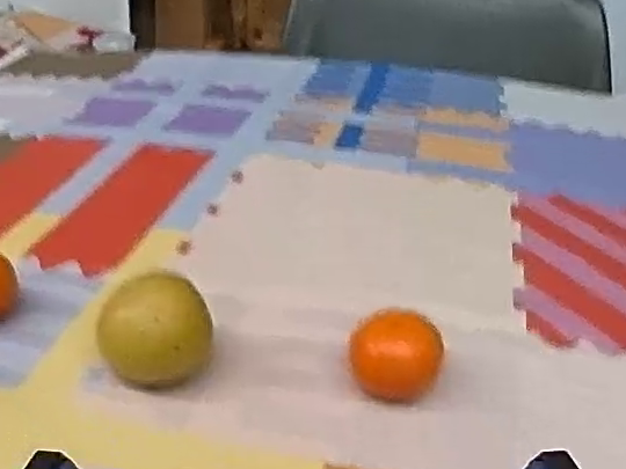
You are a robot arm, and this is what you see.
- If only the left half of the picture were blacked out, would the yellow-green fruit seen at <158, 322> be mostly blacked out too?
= yes
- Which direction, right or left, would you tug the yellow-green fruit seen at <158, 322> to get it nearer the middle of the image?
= right
